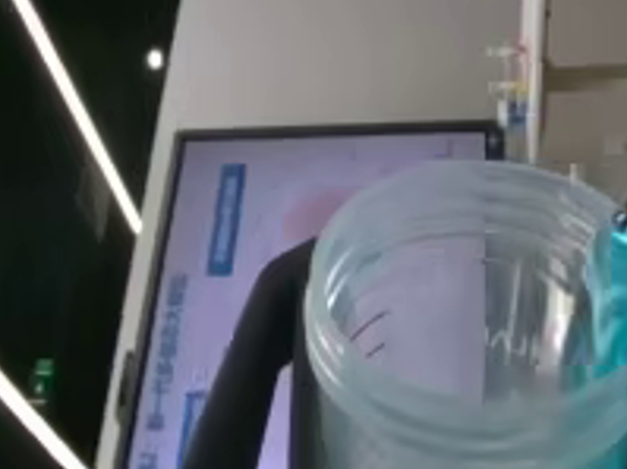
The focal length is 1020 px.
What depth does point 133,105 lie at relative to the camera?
6.225m

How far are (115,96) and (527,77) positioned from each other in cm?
376.2

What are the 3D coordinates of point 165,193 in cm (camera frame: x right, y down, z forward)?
(-50.9, -13.6, 360.2)

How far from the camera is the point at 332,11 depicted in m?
4.369

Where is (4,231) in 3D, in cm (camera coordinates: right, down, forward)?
(-159.8, -0.6, 540.7)

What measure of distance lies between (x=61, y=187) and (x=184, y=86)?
168.5cm

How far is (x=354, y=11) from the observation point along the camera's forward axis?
14.210 feet

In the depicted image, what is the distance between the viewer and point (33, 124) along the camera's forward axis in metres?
5.602

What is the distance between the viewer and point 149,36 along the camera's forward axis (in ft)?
20.687

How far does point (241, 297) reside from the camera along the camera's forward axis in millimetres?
3307

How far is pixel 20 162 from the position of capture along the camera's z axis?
5.530 meters

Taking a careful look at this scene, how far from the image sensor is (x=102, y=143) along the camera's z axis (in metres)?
5.997

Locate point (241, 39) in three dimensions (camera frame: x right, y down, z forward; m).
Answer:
(-0.299, -0.815, 4.415)

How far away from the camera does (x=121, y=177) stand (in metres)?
6.116
